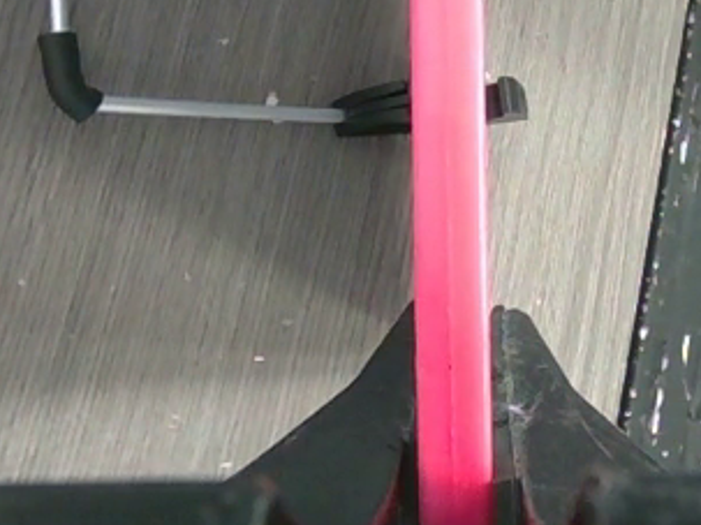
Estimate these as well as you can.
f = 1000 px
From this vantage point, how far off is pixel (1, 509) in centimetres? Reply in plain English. The camera is separated from pixel (1, 509) by 3.7 centimeters.
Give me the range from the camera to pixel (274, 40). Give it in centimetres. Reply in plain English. The range from the camera to pixel (274, 40) is 34.1 centimeters.
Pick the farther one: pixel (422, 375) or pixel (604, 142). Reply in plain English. Of pixel (422, 375) and pixel (604, 142), the one farther from the camera is pixel (604, 142).
